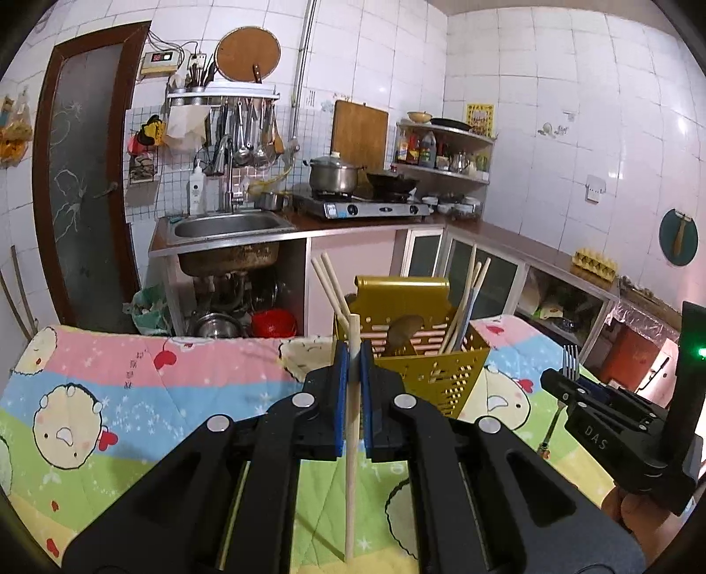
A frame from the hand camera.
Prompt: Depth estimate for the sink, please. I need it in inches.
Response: Approx. 42.3 inches

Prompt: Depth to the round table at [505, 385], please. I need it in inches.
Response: There isn't a round table in this view.

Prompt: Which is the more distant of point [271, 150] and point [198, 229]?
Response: Point [271, 150]

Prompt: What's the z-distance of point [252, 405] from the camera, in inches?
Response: Approx. 11.5 inches

